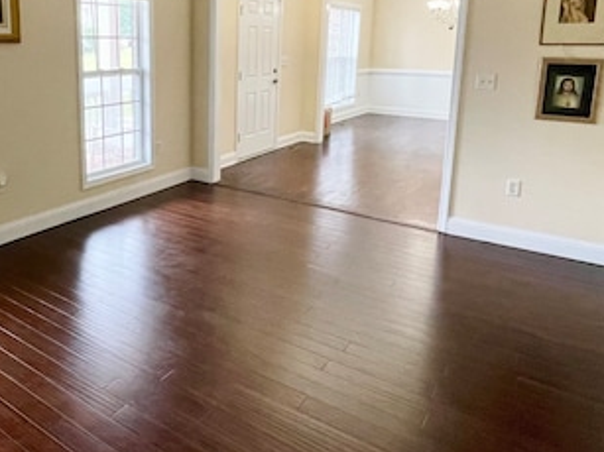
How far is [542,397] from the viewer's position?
2489 mm

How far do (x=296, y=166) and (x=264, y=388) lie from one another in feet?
12.6

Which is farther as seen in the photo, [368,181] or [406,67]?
[406,67]

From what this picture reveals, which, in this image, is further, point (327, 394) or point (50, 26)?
point (50, 26)

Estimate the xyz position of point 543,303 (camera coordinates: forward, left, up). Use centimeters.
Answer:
(330, -128, -37)

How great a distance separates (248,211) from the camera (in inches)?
173

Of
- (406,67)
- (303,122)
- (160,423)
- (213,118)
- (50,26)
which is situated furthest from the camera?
(406,67)

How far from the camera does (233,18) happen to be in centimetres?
520

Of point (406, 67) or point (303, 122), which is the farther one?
point (406, 67)

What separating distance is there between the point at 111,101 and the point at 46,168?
0.88 m

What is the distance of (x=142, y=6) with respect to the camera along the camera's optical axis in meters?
4.08

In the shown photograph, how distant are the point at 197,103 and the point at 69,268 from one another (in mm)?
2381

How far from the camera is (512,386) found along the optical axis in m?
2.54

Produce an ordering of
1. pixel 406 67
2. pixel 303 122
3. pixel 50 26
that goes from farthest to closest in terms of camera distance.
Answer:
pixel 406 67, pixel 303 122, pixel 50 26

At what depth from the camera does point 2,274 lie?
298 cm

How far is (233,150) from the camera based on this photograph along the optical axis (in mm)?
5782

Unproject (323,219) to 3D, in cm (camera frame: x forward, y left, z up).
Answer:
(433, -13, 9)

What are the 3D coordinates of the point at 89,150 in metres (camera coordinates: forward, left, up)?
(3.98, 1.78, 0.62)

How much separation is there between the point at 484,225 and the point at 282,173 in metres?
2.16

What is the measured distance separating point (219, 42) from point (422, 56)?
563 centimetres

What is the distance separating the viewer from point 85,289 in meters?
2.90

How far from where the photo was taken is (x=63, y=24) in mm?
3354

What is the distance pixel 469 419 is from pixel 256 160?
4.20 meters
